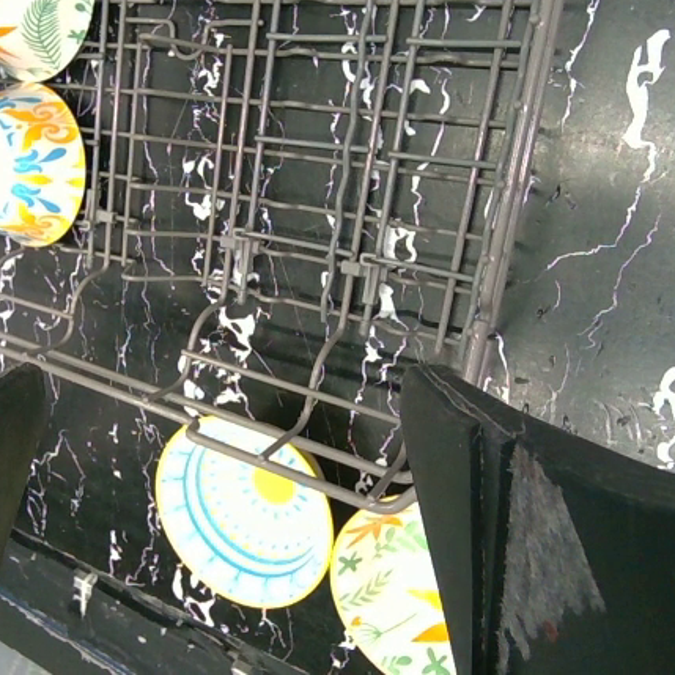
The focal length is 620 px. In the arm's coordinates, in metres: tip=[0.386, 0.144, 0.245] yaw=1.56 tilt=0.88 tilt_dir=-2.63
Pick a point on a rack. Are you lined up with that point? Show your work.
Rack: at (381, 109)
Where the gripper would land, going straight down: (440, 280)
Error right in the image ~ -0.037 m
Error up in the image ~ 0.095 m
Image right, in the arm's axes = (cos(yaw), sin(yaw)) = (cos(1.56), sin(1.56)) = (0.011, 1.000)
Image up, in the arm's axes = (-sin(yaw), cos(yaw)) = (-1.000, 0.011)
Move = error right * image right + error up * image up = -0.037 * (0.011, 1.000) + 0.095 * (-1.000, 0.011) = (-0.095, -0.036) m
Target = tip + move = (0.386, 0.144) + (-0.095, -0.036) = (0.291, 0.108) m
Distance to move = sqrt((-0.095)**2 + (-0.036)**2) = 0.102 m
Lined up (within 0.02 m)? 0.102 >= 0.02, so no
